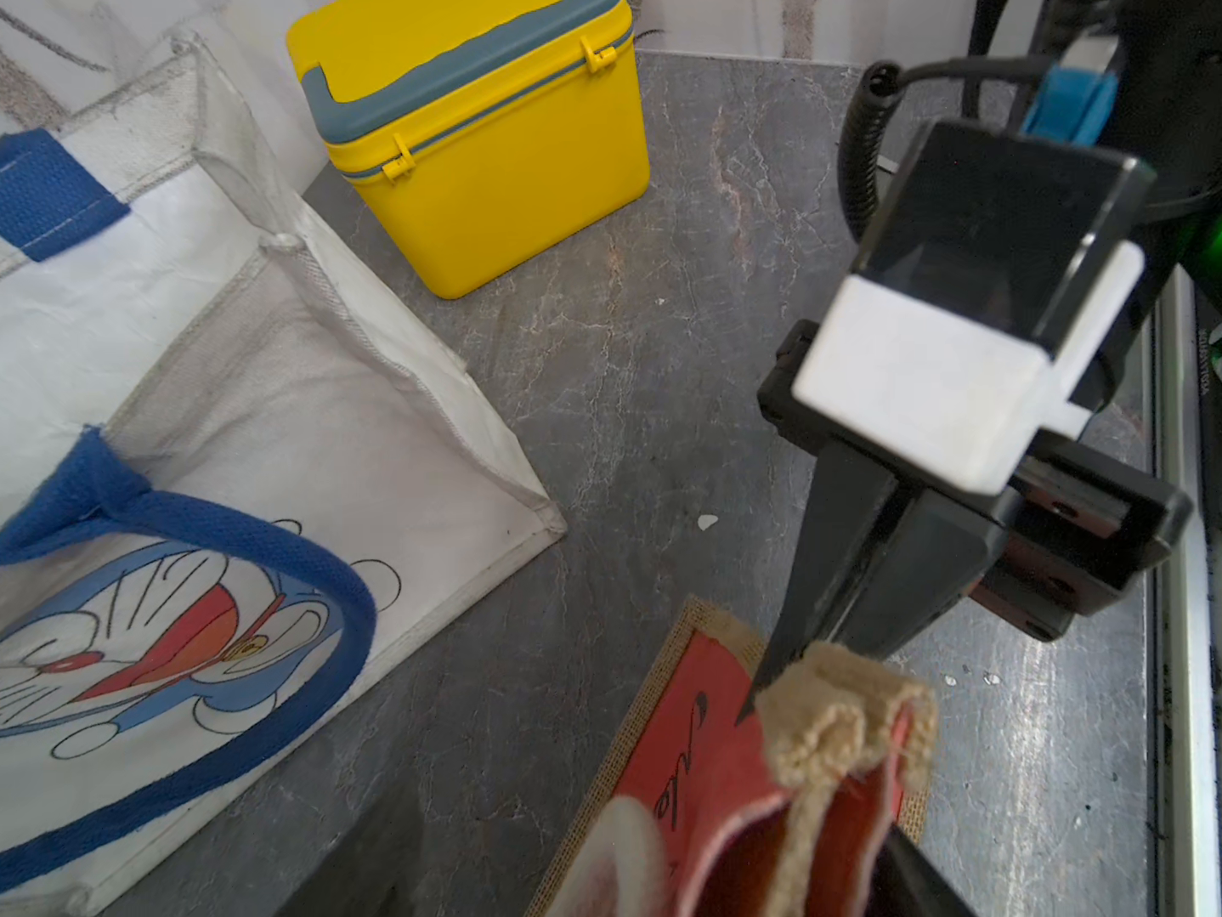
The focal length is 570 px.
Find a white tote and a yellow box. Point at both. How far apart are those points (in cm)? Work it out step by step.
White tote: pixel (79, 687), depth ~ 22.0 cm
Yellow box: pixel (470, 67), depth ~ 33.1 cm
Offset in the image plane ~ 31.1 cm
Depth offset = 33.1 - 22.0 = 11.1 cm
Distance = sqrt(offset in the image plane**2 + depth offset**2) = sqrt(31.1**2 + 11.1**2) = 33.0 cm
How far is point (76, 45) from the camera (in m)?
0.398
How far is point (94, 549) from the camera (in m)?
0.178
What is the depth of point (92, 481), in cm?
15.1
